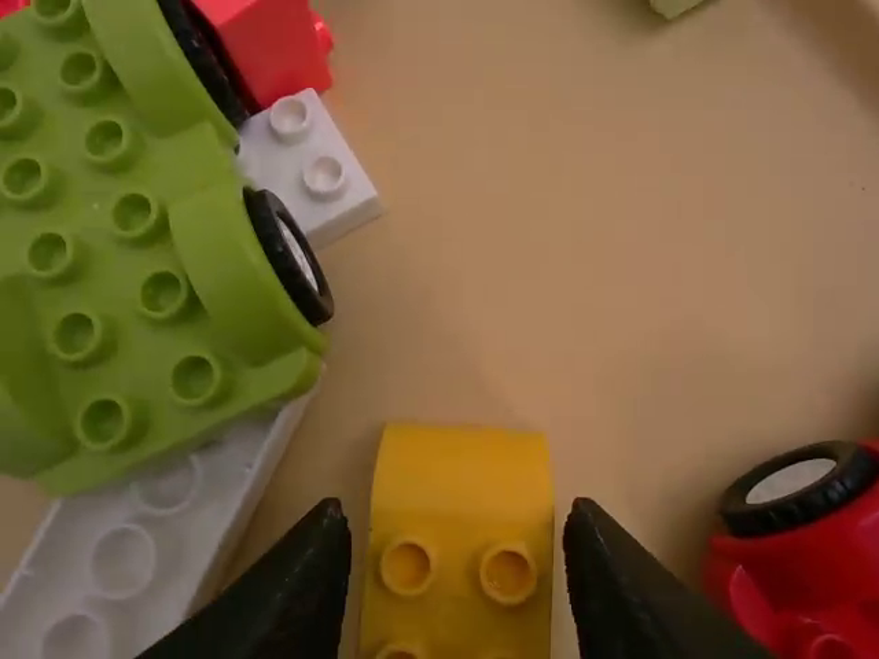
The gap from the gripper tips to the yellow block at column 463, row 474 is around 1.4 centimetres.
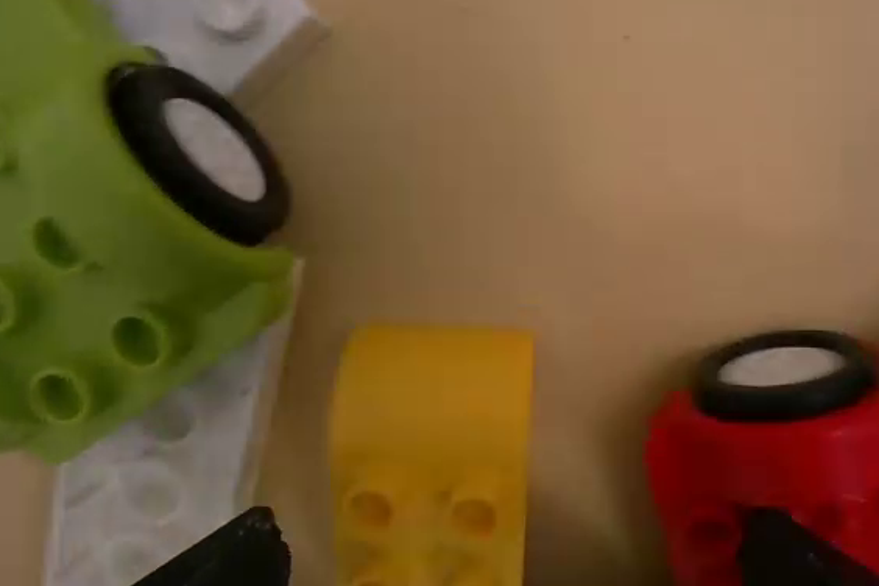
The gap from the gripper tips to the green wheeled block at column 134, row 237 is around 6.7 centimetres.
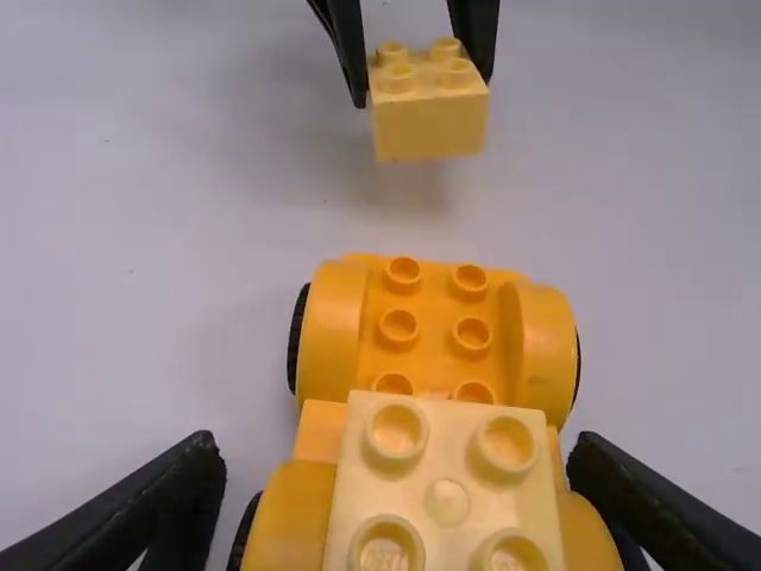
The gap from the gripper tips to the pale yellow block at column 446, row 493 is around 3.1 centimetres.
